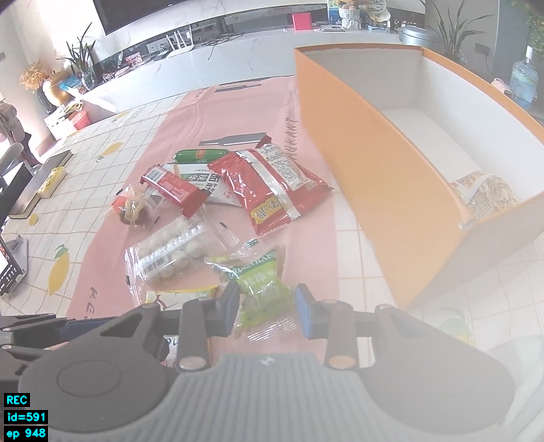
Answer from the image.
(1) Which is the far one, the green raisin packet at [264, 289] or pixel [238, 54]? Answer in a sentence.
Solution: Pixel [238, 54] is deeper.
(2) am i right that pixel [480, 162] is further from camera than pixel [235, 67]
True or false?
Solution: False
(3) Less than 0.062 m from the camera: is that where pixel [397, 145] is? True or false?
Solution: False
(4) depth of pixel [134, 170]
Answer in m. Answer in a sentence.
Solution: I'd say 0.353 m.
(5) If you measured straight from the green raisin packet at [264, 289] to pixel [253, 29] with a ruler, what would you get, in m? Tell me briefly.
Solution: 1.953 m or so.
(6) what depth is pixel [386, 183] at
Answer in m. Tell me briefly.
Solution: 0.157 m or so.
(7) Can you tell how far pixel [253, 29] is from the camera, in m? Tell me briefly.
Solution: Looks like 1.427 m.
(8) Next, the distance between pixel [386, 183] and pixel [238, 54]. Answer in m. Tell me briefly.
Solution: Looks like 1.638 m.
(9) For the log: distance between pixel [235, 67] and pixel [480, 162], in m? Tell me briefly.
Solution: approx 1.616 m
